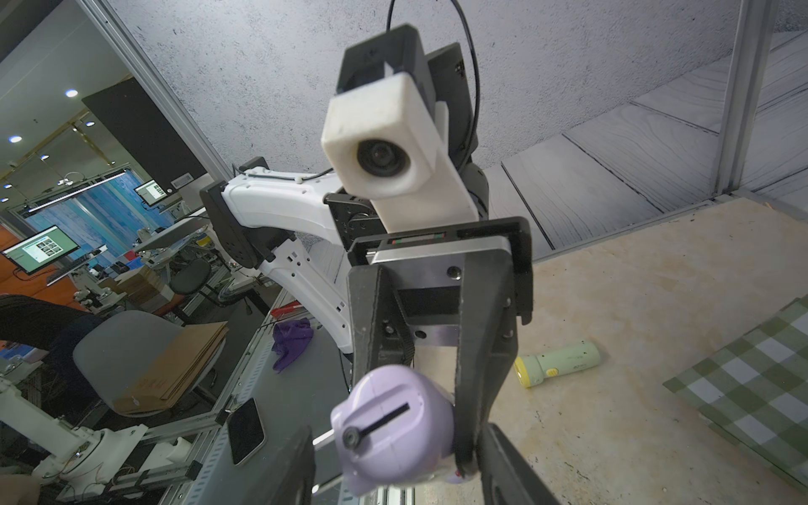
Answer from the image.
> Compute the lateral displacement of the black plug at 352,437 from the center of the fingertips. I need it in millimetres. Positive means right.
-15
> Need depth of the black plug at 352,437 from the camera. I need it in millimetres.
88
